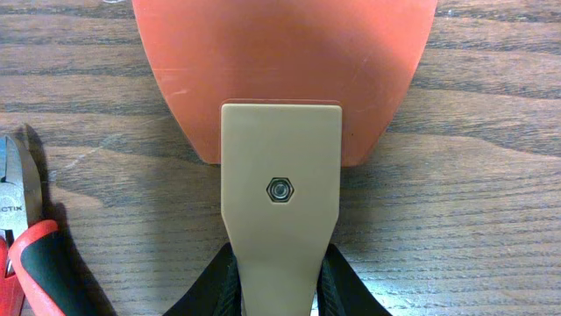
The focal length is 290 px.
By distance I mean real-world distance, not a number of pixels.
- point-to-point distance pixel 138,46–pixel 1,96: 2.0 in
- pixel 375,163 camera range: 3.8 in
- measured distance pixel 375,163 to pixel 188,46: 2.7 in
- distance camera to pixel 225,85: 3.1 in
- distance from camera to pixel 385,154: 3.8 in
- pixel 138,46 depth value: 3.8 in
